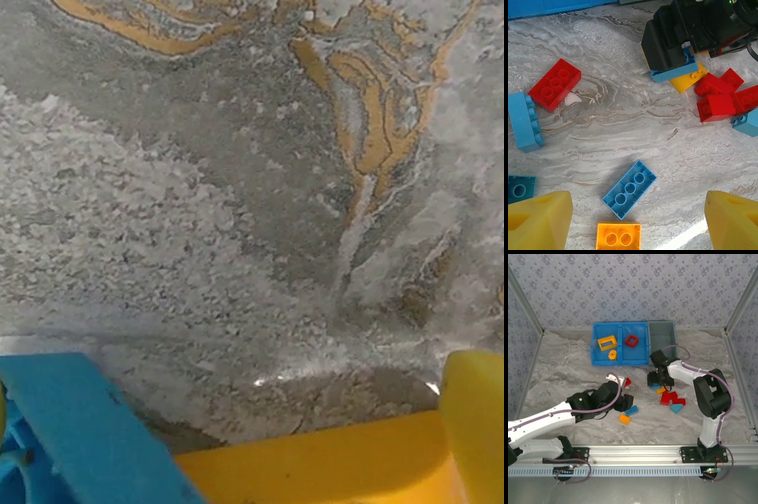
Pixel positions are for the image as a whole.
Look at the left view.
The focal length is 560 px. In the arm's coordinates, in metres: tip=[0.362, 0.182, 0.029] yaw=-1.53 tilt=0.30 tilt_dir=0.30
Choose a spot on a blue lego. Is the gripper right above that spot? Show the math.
Blue lego: at (64, 442)
Going straight down, the gripper lands at: (226, 343)
Offset right in the picture ≈ -0.023 m
Offset up in the picture ≈ -0.002 m
Picture right, in the arm's axes = (cos(yaw), sin(yaw)) = (cos(-1.53), sin(-1.53)) = (0.041, -0.999)
Picture up, in the arm's axes = (-sin(yaw), cos(yaw)) = (0.999, 0.041)
Move = offset right * picture right + offset up * picture up = -0.023 * (0.041, -0.999) + (-0.002) * (0.999, 0.041) = (-0.003, 0.023) m
Target = tip + move = (0.362, 0.182) + (-0.003, 0.023) = (0.359, 0.205) m
Length of the move = sqrt((-0.003)^2 + 0.023^2) = 0.023 m
Lined up (within 0.02 m)? 0.023 >= 0.02, so no
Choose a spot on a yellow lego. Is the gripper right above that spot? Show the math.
Yellow lego: at (327, 473)
Going straight down, the gripper lands at: (226, 343)
Offset right in the picture ≈ 0.017 m
Offset up in the picture ≈ -0.016 m
Picture right, in the arm's axes = (cos(yaw), sin(yaw)) = (cos(-1.53), sin(-1.53)) = (0.041, -0.999)
Picture up, in the arm's axes = (-sin(yaw), cos(yaw)) = (0.999, 0.041)
Move = offset right * picture right + offset up * picture up = 0.017 * (0.041, -0.999) + (-0.016) * (0.999, 0.041) = (-0.015, -0.018) m
Target = tip + move = (0.362, 0.182) + (-0.015, -0.018) = (0.347, 0.164) m
Length of the move = sqrt((-0.015)^2 + (-0.018)^2) = 0.023 m
Lined up (within 0.02 m)? 0.023 >= 0.02, so no
